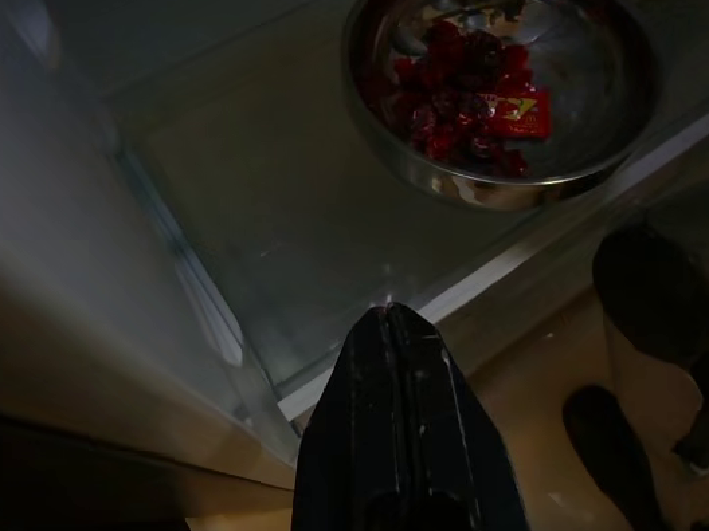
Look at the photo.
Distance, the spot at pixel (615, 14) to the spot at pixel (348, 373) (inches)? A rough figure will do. 13 in
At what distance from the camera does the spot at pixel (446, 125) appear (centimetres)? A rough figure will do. 31 cm
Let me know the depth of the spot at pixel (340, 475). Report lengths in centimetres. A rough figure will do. 7 cm
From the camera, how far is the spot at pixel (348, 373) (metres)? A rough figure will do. 0.08 m
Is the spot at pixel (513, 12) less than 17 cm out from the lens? no
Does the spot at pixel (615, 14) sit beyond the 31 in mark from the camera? no
